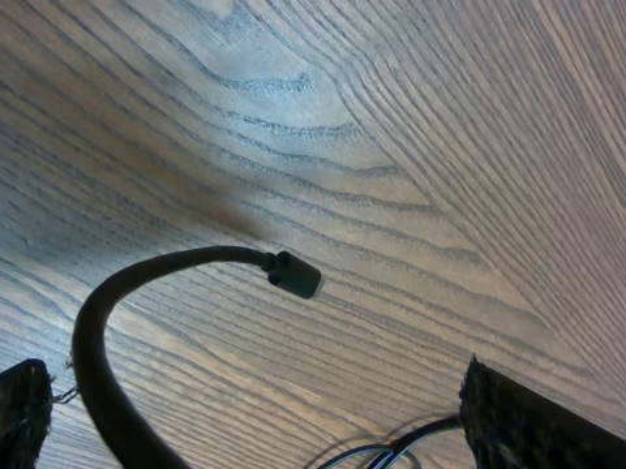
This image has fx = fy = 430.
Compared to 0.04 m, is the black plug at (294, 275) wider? No
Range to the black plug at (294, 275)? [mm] 201 mm
